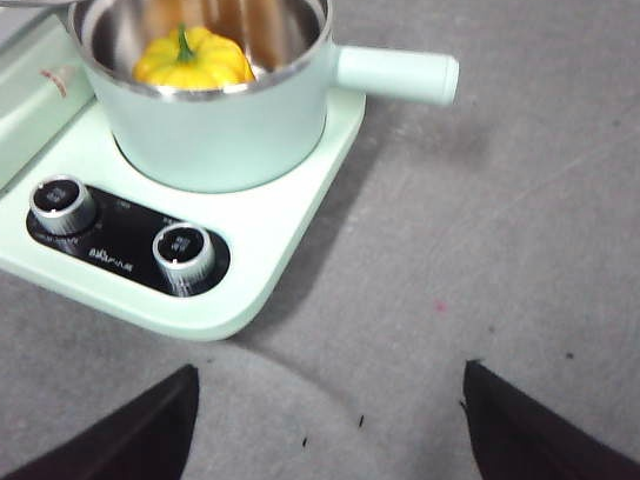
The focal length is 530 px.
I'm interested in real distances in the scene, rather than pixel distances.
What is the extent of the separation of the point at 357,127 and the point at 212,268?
16.5 cm

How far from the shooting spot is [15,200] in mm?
346

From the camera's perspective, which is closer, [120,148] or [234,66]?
[234,66]

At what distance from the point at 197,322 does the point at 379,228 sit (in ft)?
0.552

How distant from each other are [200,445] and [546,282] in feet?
0.864

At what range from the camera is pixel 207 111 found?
0.968ft

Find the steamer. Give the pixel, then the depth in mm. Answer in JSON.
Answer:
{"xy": [227, 132], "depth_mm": 310}

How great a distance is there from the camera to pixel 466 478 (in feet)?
1.018

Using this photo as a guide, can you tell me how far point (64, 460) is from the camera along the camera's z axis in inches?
3.20

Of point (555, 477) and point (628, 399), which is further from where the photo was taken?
point (628, 399)

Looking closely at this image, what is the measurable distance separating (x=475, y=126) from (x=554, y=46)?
0.495 ft

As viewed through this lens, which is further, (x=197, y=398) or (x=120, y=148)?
(x=120, y=148)

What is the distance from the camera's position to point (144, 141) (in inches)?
12.77

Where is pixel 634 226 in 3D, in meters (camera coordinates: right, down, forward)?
(0.248, -0.011, 0.416)

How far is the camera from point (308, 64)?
12.18 inches

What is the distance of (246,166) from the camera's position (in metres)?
0.338

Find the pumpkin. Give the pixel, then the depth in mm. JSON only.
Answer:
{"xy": [193, 59], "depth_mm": 350}

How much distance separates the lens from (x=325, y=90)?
0.350 m

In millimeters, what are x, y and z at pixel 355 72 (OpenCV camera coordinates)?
(23, -106, 339)
